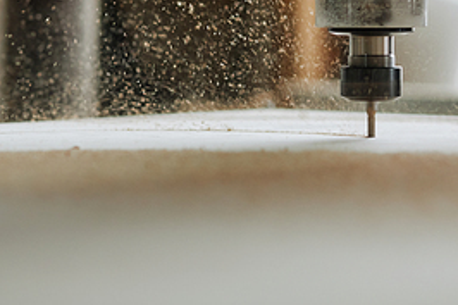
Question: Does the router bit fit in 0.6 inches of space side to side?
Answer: No.

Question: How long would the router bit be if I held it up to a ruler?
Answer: 2.7 inches.

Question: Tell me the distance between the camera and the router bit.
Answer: 39.0 inches.

